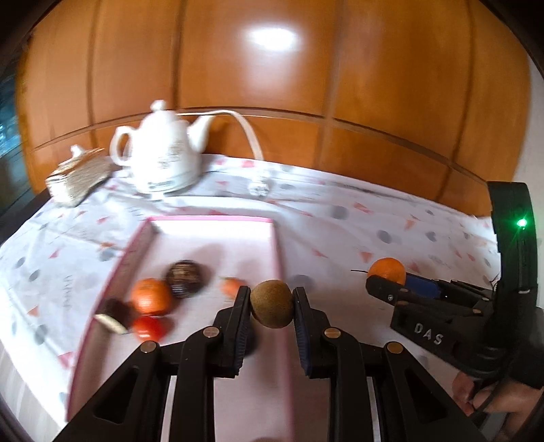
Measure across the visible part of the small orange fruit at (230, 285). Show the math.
Physical size ≈ 2.3 cm
Edge pixels: (223, 294), (238, 278)
Apparent size = √((238 - 223)² + (294 - 278)²) = 22 px
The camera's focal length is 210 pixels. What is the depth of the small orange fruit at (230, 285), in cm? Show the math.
Depth = focal length · physical size / apparent size = 210 · 2.3 / 22 = 22.0 cm
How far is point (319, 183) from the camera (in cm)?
47.3
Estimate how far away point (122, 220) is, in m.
0.308
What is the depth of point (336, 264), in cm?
27.8
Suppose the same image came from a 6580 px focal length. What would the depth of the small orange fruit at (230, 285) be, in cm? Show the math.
Depth = focal length · physical size / apparent size = 6580 · 2.3 / 22 = 687.9 cm
